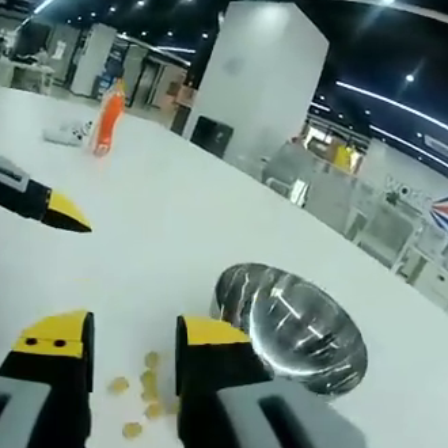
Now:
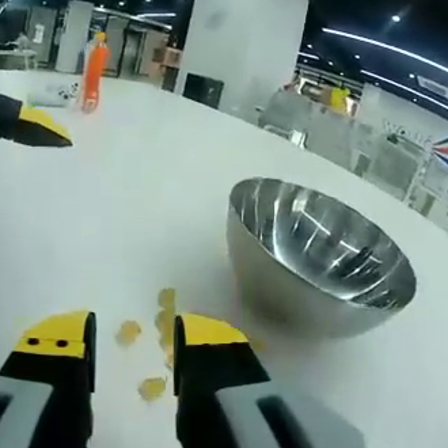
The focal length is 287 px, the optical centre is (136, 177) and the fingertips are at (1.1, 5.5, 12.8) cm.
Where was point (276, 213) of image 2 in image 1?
[255, 297]
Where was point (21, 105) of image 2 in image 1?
[46, 192]
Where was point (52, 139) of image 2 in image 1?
[75, 226]
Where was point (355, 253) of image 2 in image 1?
[318, 337]
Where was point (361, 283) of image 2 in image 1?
[320, 363]
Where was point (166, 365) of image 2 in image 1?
[145, 413]
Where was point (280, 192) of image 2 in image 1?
[263, 278]
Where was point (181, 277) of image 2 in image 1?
[166, 342]
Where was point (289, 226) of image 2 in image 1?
[266, 307]
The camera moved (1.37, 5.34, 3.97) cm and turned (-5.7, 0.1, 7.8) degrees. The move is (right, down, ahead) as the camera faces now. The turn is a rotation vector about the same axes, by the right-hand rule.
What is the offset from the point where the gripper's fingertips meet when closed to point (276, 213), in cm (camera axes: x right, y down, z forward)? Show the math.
In image 1: (255, 297)
Lens distortion: too large to triangulate
Depth ≈ 27.2 cm
Right of the camera ≈ 14.6 cm
Down from the camera ≈ 3.8 cm
From the fingertips = (right, down, depth) - fingertips = (14.6, 3.8, 27.2) - (1.1, 5.5, 12.8) = (13.5, -1.7, 14.4) cm
If I closed now, would that point be between the fingertips? no
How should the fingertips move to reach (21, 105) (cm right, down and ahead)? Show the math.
In image 1: (46, 192)
Lens distortion: too large to triangulate
Depth ≈ 19.6 cm
Right of the camera ≈ -8.6 cm
Down from the camera ≈ -5.4 cm
From the fingertips = (right, down, depth) - fingertips = (-8.6, -5.4, 19.6) - (1.1, 5.5, 12.8) = (-9.7, -10.9, 6.8) cm
If I closed now, would that point be between the fingertips? no
